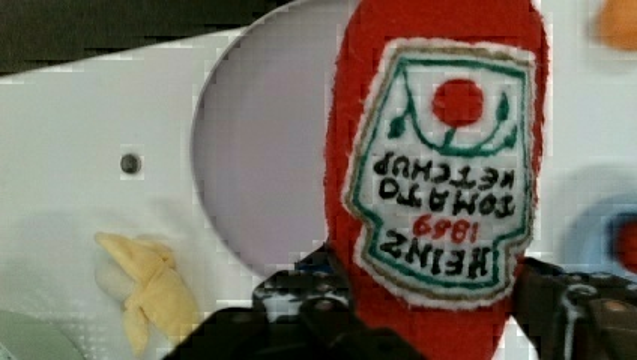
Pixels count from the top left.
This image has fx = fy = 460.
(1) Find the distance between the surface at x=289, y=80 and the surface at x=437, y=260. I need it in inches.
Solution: around 10.4in
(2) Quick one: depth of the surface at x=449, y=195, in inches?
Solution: around 5.2in
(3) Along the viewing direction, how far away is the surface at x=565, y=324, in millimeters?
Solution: around 119mm
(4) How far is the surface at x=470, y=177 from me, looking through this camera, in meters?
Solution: around 0.132m
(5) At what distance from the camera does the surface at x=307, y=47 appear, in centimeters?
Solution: around 36.9cm
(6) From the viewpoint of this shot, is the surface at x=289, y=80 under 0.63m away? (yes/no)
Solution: yes
